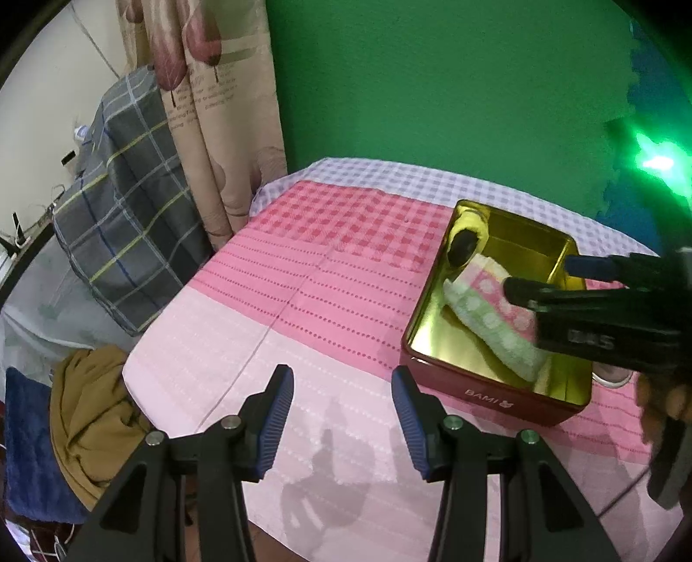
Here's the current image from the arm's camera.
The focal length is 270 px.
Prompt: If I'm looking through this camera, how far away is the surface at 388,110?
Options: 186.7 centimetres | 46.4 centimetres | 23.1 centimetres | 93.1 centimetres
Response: 46.4 centimetres

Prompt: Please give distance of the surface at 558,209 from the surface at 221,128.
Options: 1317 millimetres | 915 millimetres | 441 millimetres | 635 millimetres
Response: 635 millimetres

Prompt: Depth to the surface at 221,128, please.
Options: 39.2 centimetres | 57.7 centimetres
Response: 39.2 centimetres

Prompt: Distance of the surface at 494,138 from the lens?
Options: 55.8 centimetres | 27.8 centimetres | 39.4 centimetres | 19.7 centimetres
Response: 39.4 centimetres

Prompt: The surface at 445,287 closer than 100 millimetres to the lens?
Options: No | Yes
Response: No

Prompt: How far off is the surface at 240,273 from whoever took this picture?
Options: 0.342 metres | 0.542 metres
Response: 0.342 metres

